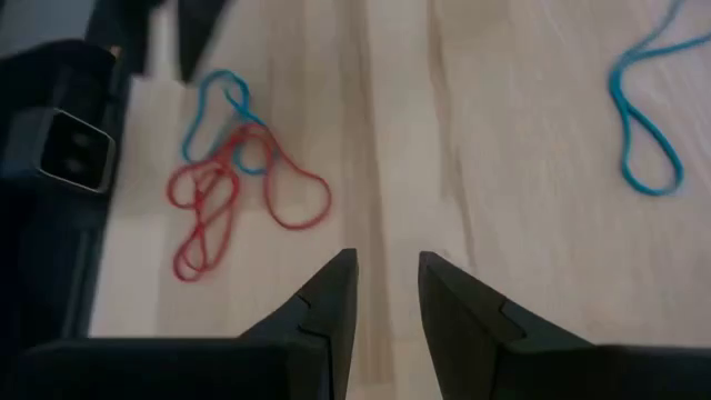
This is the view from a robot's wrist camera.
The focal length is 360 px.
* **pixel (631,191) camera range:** 7 inches
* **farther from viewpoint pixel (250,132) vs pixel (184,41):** Pixel (250,132)
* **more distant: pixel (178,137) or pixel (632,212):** Pixel (178,137)
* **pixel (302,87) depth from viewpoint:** 10 inches
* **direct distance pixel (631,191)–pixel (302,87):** 8 inches
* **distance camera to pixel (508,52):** 9 inches
